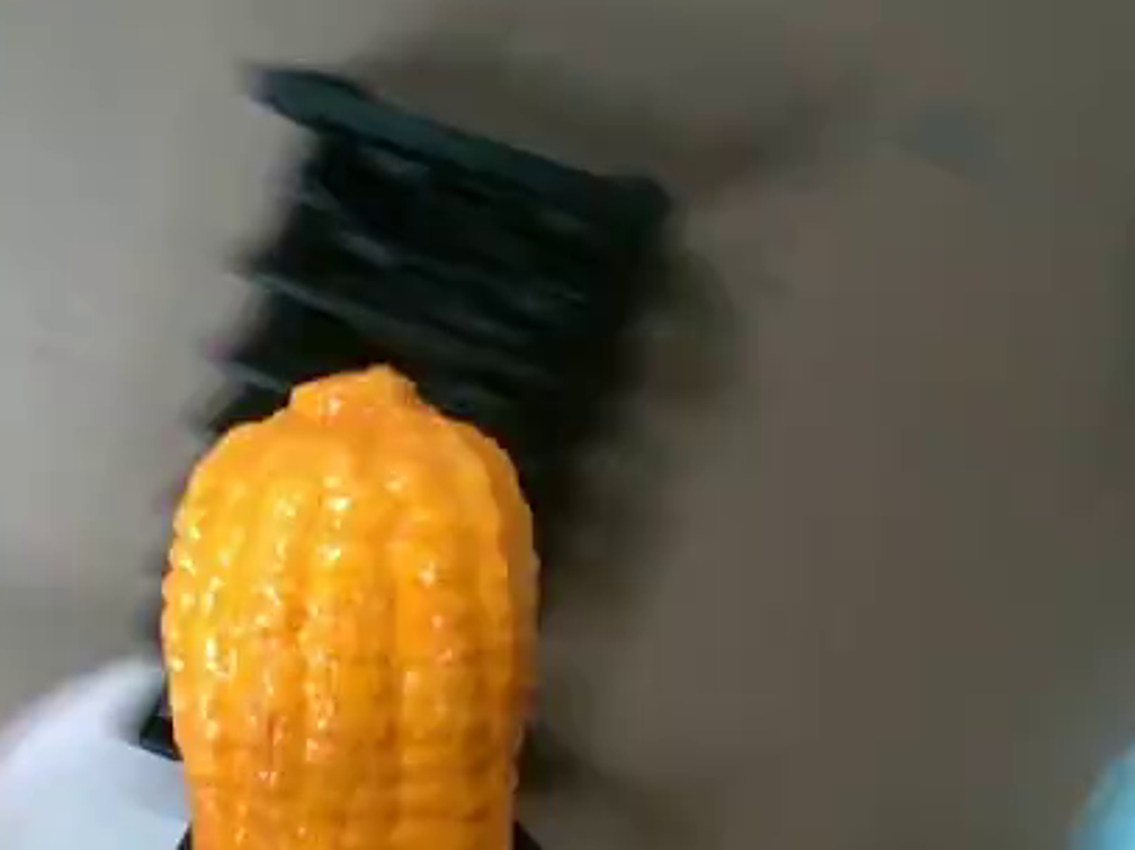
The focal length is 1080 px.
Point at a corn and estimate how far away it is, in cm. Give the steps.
Location: (352, 561)
Edge pixels: (185, 753), (514, 753)
Size in pixels = 514 - 185 = 329 px
Real size ≈ 3.8 cm
Distance from the camera = focal length · real size / size in pixels = 1080 · 3.8 / 329 = 12.5 cm
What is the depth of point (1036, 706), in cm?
38.6
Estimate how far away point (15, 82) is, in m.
0.380
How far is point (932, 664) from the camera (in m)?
0.388
